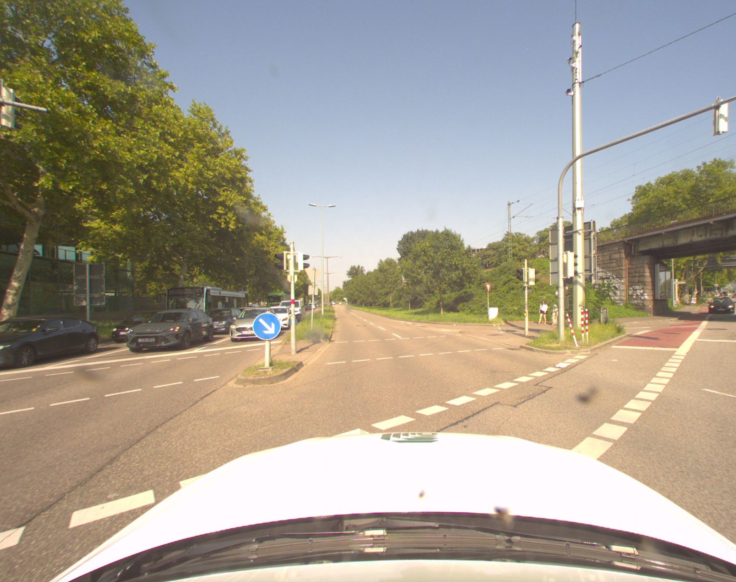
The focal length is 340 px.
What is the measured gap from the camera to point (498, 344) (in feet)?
40.8

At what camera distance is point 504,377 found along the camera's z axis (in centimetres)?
675

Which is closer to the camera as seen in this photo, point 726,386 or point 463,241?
point 726,386

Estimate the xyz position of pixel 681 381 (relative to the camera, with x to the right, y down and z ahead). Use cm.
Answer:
(593, 168, 585)

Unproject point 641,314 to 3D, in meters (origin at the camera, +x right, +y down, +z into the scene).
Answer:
(20.63, 1.75, 23.74)

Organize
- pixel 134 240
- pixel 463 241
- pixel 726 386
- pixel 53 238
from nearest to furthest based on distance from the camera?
pixel 726 386 < pixel 53 238 < pixel 134 240 < pixel 463 241

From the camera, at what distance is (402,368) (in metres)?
8.16

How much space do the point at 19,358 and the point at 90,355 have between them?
8.48ft

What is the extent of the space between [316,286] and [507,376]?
10.7 m

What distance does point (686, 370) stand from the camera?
6674 mm

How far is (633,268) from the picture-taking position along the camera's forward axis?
25.7m

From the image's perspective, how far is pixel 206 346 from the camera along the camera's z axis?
47.4ft

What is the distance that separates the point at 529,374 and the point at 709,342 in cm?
933

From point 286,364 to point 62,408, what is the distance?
3.65m

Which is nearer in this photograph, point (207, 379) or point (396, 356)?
point (207, 379)

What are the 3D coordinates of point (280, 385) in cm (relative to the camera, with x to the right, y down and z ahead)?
(-177, 196, 736)

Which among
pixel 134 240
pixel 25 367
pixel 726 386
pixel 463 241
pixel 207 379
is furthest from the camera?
pixel 463 241

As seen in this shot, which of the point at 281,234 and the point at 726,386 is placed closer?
the point at 726,386

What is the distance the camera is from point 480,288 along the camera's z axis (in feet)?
117

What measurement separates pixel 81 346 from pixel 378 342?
10.6m

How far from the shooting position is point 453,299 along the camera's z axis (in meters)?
41.9

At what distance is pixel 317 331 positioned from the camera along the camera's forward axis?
1485cm

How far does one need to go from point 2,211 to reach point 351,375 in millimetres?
20184
